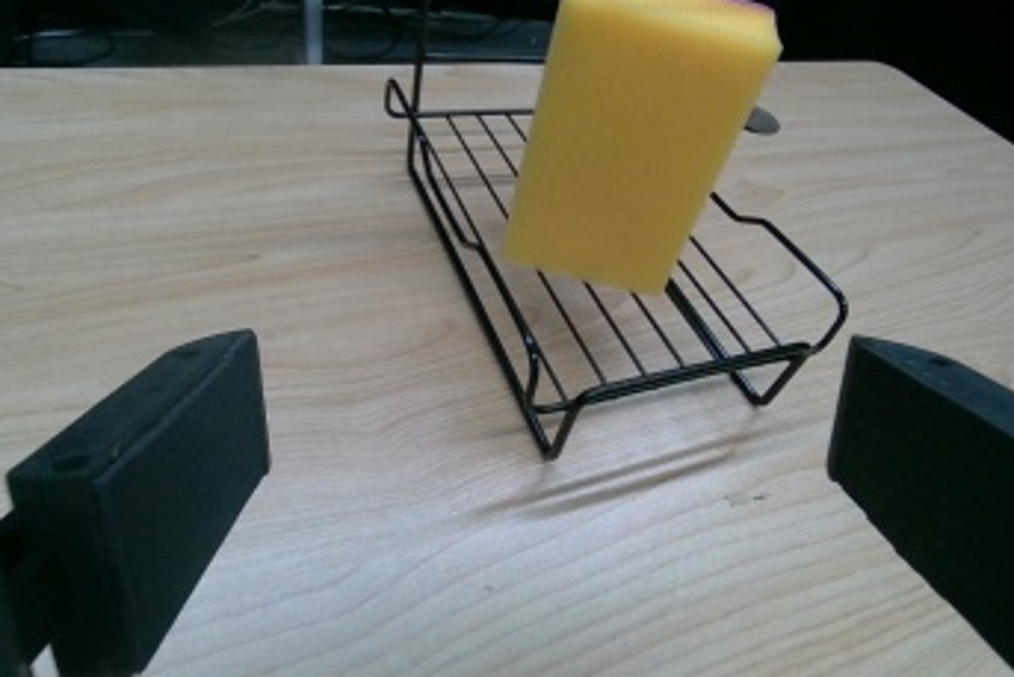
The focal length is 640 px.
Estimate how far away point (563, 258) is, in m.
0.258
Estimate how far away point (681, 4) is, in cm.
19.8
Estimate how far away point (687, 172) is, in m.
0.226
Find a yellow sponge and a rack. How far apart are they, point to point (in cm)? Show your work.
Yellow sponge: pixel (666, 48), depth ≈ 19.9 cm
Rack: pixel (595, 344), depth ≈ 29.5 cm
Difference in the image plane ≈ 9.6 cm
Depth difference = 29.5 − 19.9 = 9.6 cm
Total distance = √(difference in the image plane² + depth difference²) = √(9.6² + 9.6²) = 13.6 cm
